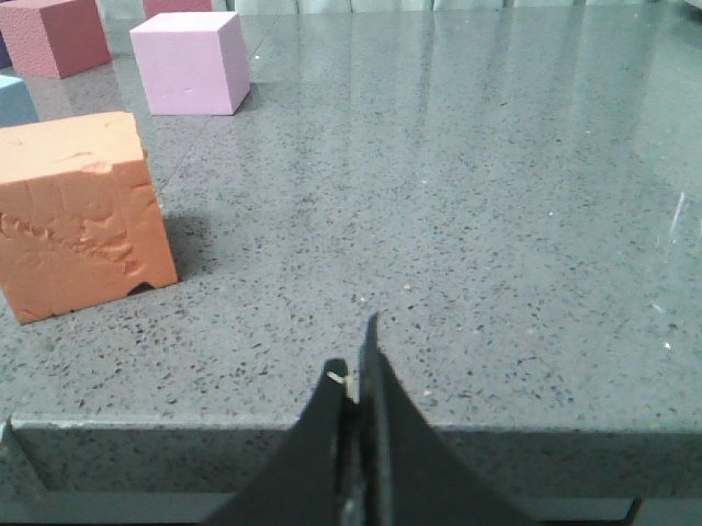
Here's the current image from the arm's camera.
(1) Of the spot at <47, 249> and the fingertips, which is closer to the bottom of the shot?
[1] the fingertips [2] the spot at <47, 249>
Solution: 1
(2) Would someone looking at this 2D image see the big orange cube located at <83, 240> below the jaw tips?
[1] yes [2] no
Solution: 2
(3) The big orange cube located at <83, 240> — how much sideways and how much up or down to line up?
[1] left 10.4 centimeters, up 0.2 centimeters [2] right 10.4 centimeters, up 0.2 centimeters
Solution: 1
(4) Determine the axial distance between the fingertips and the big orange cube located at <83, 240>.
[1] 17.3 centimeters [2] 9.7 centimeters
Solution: 2
